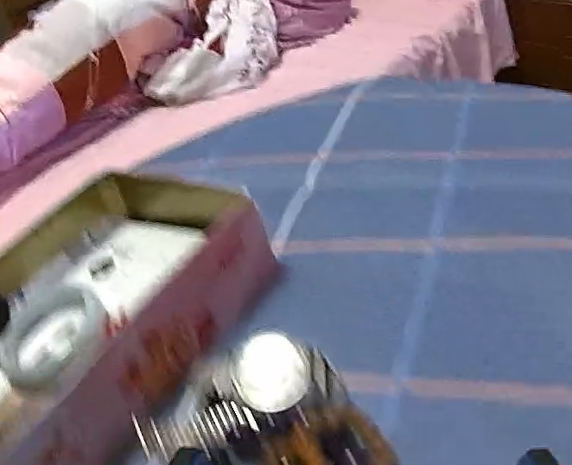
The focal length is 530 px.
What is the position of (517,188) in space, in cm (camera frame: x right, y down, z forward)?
(13.2, -2.8, 28.6)

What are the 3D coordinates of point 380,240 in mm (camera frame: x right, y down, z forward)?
(51, 4, 284)

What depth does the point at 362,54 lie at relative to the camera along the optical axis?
105.3 centimetres

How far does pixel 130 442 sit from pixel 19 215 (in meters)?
0.77

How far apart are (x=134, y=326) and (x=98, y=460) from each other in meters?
0.06

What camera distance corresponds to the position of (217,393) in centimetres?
21.6

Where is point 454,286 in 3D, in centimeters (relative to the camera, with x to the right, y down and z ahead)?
(8.0, 2.5, 24.2)

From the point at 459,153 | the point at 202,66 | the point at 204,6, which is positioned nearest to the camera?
the point at 459,153

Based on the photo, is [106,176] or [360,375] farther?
[106,176]

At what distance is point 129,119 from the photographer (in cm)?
107.9

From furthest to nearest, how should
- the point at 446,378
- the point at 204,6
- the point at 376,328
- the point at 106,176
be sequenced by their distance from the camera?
the point at 204,6, the point at 106,176, the point at 376,328, the point at 446,378

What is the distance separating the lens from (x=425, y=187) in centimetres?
31.0

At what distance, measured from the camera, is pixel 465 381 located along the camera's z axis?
198 millimetres

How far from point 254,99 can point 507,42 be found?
91.4 centimetres

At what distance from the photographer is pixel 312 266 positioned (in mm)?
283

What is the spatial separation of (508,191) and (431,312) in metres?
0.10

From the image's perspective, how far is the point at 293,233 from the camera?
31.1 cm

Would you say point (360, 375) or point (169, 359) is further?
point (169, 359)

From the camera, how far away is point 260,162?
1.261 feet

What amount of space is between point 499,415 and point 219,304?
143mm

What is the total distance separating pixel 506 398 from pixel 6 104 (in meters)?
1.02

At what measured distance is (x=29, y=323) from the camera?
0.30 meters

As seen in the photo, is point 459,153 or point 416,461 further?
point 459,153
